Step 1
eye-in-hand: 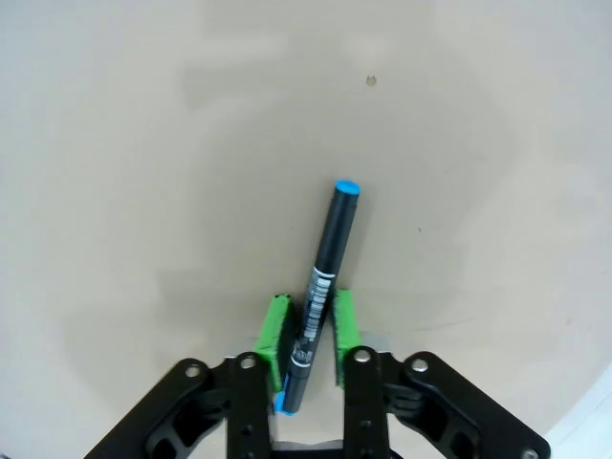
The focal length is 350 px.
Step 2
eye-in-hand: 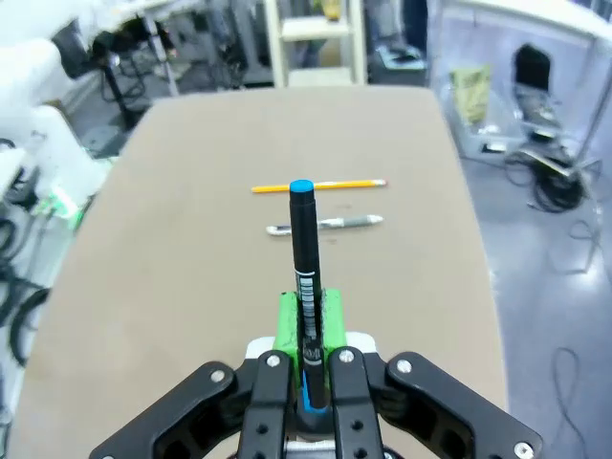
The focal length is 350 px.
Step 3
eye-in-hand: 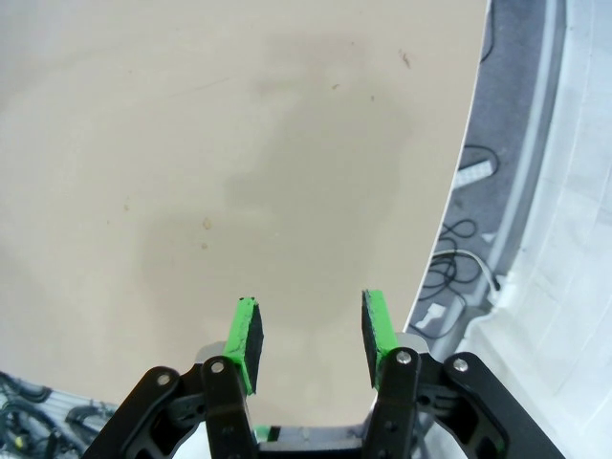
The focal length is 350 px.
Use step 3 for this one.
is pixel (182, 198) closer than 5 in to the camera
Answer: No
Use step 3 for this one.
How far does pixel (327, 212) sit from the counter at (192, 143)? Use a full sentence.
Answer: The counter at (192, 143) and pixel (327, 212) sit about 5.3 in from each other.
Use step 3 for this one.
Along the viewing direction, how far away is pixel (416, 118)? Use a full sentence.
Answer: From the look of it, pixel (416, 118) is 11.3 in from the camera.
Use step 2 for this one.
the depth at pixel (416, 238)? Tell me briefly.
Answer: Along the camera's viewing axis, pixel (416, 238) is 16.2 in out.
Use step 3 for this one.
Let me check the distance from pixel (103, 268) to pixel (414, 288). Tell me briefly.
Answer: Straight-line distance, pixel (103, 268) to pixel (414, 288): 12.9 in.
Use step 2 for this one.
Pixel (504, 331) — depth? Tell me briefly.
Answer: The distance from the camera to pixel (504, 331) is 46.6 in.
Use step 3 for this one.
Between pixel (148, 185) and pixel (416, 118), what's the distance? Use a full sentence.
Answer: Taking depth into account, pixel (148, 185) and pixel (416, 118) are 9.7 in apart.
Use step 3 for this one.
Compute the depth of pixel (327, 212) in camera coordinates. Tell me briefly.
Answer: In camera coordinates, pixel (327, 212) has a depth of 12.4 in.
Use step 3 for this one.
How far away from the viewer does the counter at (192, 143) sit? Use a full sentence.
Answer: The distance from the camera to the counter at (192, 143) is 10.8 in.
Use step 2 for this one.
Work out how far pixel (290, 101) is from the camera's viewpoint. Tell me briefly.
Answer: The camera sees pixel (290, 101) at a depth of 24.4 in.
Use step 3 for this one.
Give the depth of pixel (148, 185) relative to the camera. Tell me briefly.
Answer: The depth of pixel (148, 185) is 11.1 in.
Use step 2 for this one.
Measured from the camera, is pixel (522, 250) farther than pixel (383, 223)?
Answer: Yes
